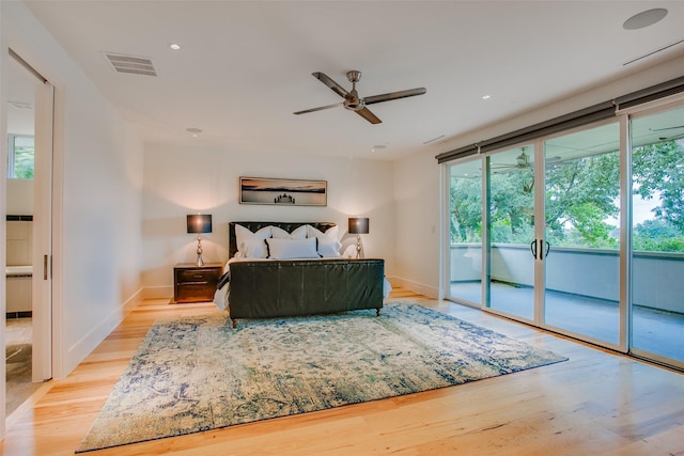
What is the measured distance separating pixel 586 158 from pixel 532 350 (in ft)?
6.82

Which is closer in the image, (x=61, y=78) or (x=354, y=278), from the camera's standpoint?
(x=61, y=78)

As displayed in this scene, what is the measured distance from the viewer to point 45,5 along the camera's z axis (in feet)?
6.94

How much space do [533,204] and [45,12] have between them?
478cm

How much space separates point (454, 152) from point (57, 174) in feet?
15.6

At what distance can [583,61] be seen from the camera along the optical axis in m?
2.80

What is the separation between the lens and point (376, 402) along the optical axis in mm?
2262

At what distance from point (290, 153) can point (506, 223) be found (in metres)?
3.87

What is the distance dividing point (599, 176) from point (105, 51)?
4.64m

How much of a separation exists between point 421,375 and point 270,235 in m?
3.83

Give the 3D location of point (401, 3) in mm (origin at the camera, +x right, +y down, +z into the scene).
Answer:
(368, -1391, 2082)

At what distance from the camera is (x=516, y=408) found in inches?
86.4

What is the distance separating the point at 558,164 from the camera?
3812 mm

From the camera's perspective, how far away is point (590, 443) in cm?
183

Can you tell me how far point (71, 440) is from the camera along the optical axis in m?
1.84

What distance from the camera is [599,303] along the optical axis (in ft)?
11.4

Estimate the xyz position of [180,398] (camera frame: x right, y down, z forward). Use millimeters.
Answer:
(-1094, 1155, 2270)

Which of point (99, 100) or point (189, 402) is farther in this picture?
point (99, 100)

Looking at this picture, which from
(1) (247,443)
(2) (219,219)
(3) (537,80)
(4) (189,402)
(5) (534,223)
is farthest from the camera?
(2) (219,219)

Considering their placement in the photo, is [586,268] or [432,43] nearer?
[432,43]

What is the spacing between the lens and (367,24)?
7.50 ft

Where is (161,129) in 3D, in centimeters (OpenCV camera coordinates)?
(-257, -140, 479)

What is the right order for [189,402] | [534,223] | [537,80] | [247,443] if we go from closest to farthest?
1. [247,443]
2. [189,402]
3. [537,80]
4. [534,223]
